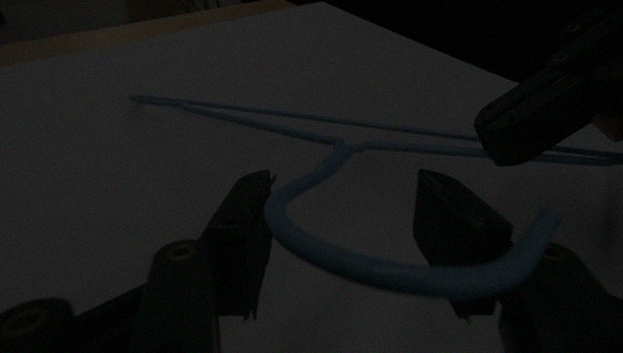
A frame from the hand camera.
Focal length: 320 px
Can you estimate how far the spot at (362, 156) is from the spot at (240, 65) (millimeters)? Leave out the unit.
175

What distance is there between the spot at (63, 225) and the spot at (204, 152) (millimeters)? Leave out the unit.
97

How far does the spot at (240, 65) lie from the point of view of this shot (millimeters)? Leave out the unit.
341

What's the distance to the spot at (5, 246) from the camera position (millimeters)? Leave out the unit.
166

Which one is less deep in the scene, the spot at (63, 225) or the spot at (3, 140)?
spot at (63, 225)

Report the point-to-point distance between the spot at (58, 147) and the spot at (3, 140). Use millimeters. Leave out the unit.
35

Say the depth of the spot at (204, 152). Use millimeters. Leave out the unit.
239

